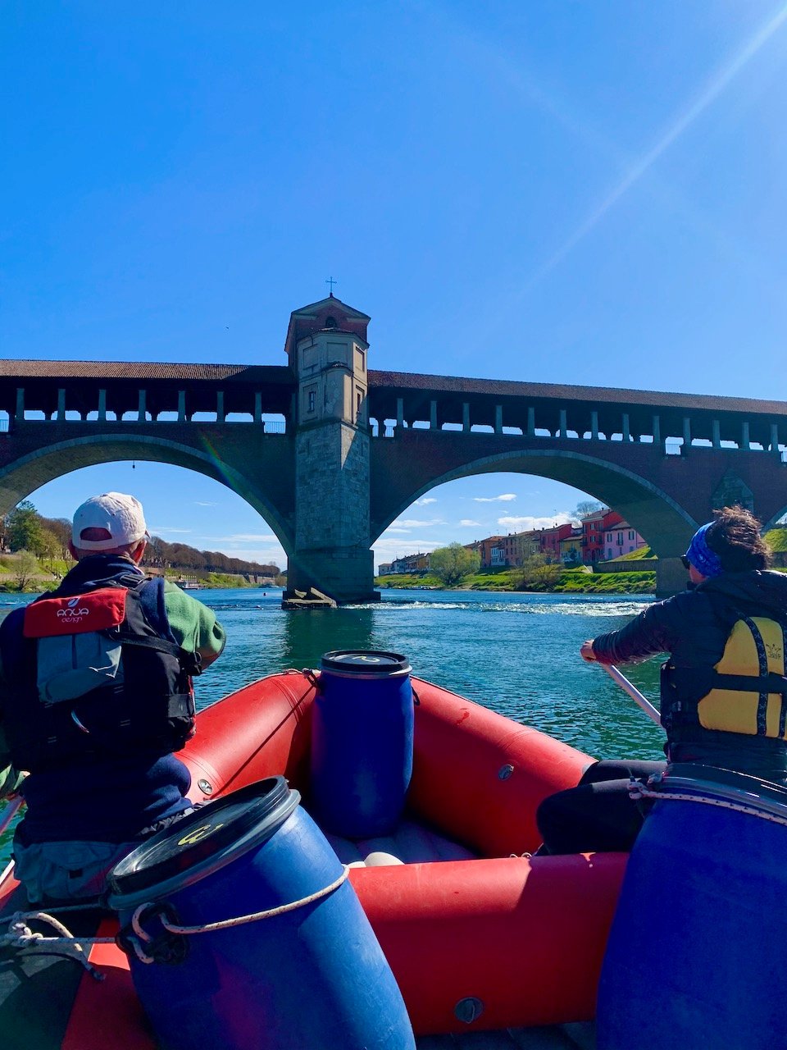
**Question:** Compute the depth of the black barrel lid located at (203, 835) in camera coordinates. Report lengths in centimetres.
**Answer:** 109.5 centimetres.

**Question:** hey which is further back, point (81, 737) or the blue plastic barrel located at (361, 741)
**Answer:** The blue plastic barrel located at (361, 741).

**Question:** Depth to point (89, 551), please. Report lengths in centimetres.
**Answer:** 136.7 centimetres.

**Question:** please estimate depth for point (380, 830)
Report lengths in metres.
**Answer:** 2.355 metres.

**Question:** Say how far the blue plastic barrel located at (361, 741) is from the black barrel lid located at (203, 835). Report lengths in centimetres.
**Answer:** 122.0 centimetres.

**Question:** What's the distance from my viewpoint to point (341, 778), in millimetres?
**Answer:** 2295 millimetres.

